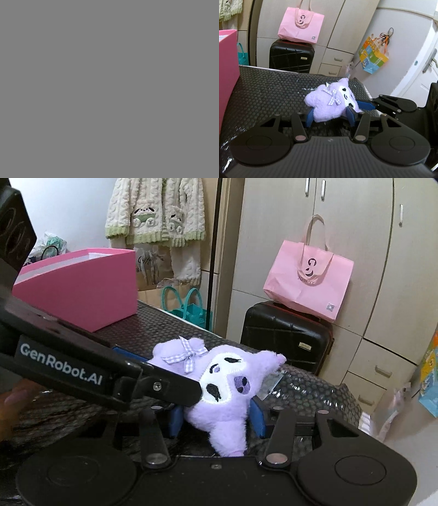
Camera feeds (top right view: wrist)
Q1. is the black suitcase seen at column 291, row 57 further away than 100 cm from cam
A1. No.

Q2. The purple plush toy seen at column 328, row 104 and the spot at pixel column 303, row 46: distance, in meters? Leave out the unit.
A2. 0.694

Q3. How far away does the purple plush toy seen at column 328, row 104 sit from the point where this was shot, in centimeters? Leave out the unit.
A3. 14.2

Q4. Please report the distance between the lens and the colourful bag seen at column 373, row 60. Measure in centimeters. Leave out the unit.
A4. 67.0

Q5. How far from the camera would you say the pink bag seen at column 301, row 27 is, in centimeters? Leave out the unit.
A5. 65.2

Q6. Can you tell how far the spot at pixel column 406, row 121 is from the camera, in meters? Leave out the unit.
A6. 0.114

